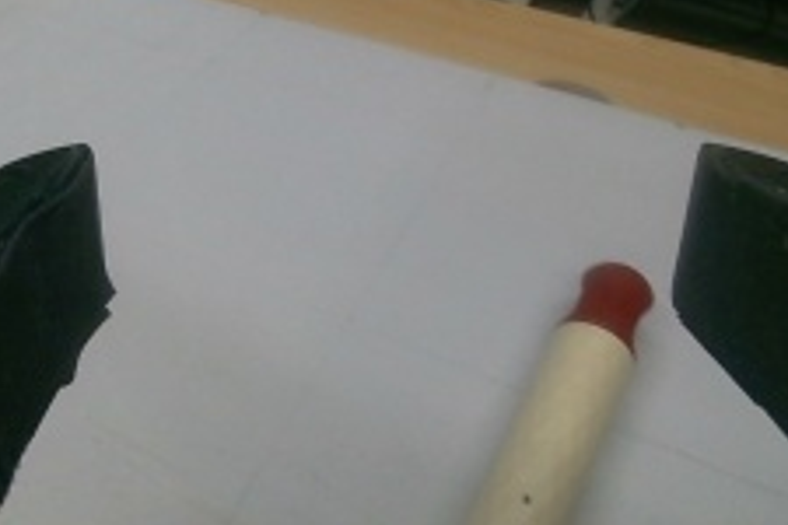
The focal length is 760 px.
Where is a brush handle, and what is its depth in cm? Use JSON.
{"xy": [516, 519], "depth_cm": 17.4}
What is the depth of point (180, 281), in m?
0.256
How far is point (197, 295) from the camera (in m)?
0.251
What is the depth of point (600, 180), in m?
0.291
